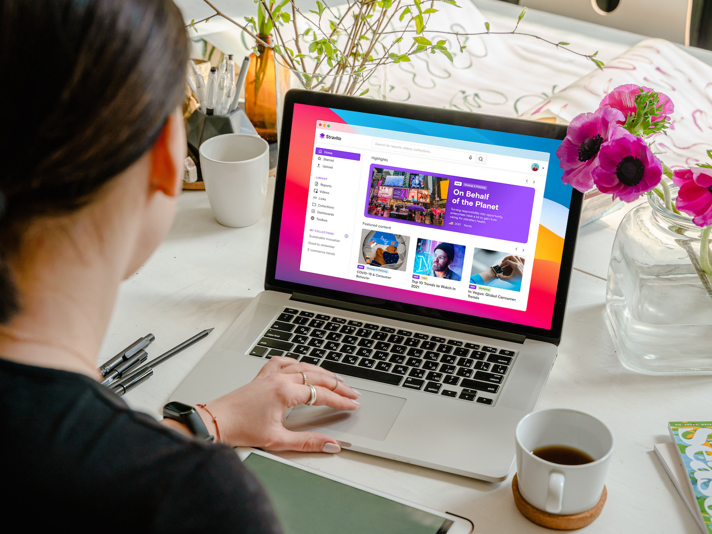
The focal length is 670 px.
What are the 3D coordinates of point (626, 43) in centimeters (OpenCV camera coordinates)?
(75, -62, 183)

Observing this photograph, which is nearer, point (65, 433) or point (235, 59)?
point (65, 433)

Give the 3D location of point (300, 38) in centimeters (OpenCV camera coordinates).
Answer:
(-14, -59, 174)

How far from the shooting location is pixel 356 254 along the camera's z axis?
0.92 metres

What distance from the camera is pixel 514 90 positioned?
66.8 inches

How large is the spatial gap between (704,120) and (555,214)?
92cm

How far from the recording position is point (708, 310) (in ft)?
2.60

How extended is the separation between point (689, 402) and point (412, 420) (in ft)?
1.11

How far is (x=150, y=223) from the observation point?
53 centimetres

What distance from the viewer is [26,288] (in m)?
0.45

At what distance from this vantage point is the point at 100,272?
1.63 ft

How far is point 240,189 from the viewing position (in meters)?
1.14

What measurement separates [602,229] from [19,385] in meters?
1.03

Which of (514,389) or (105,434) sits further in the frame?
(514,389)

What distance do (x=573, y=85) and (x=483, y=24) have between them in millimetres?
513

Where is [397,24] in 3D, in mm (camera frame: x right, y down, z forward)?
(136, -789, 2177)

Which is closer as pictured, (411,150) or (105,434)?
(105,434)

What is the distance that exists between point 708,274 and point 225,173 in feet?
2.40

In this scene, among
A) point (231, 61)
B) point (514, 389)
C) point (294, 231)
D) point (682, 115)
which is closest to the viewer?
point (514, 389)

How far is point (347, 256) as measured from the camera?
0.93 m

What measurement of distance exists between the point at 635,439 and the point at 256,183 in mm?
712

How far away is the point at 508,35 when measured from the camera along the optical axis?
195 centimetres

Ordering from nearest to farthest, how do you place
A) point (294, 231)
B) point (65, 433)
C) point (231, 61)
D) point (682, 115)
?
1. point (65, 433)
2. point (294, 231)
3. point (231, 61)
4. point (682, 115)
